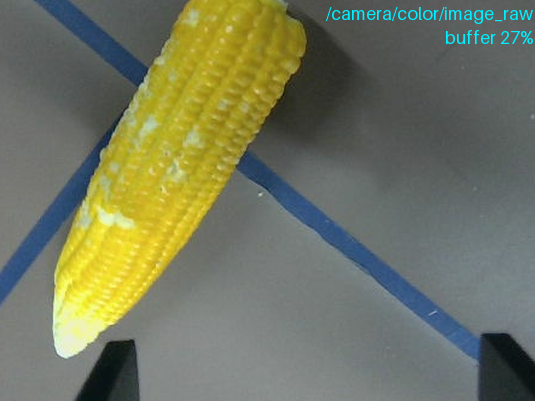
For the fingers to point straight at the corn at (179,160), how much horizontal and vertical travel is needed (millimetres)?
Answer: Left by 43 millimeters and up by 48 millimeters
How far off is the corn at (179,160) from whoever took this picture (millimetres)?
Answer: Approximately 206 millimeters
